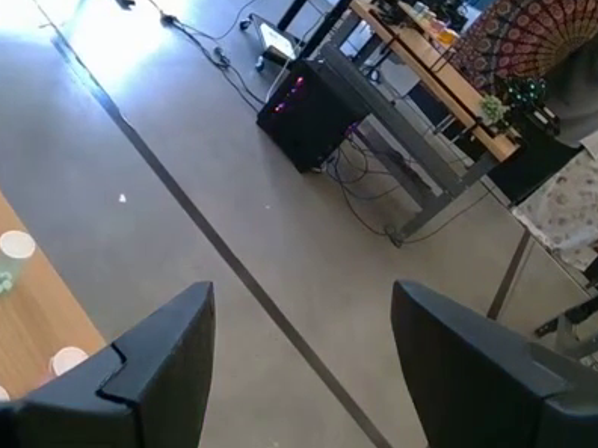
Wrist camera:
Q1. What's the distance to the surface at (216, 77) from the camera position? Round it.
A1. ~3.1 m.

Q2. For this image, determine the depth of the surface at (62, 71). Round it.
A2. ~2.2 m.

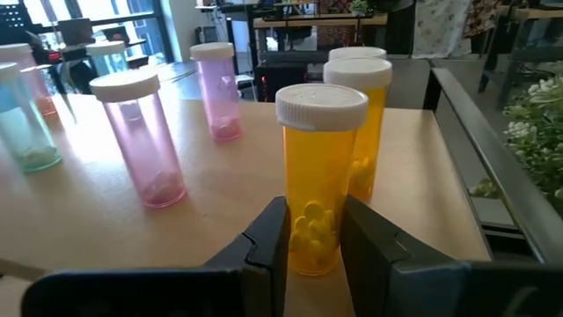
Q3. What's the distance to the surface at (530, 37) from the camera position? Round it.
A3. ~2.6 m.

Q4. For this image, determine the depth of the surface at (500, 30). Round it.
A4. ~2.9 m.

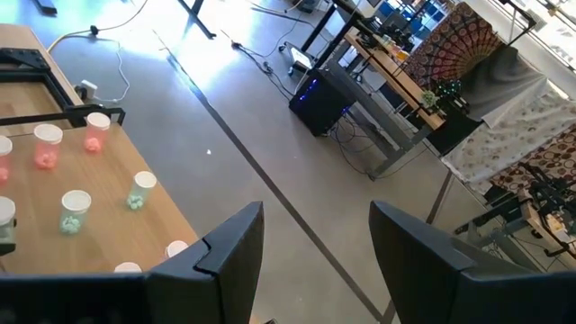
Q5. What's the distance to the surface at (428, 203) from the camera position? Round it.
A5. ~3.6 m.

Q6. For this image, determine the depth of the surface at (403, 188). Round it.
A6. ~3.4 m.

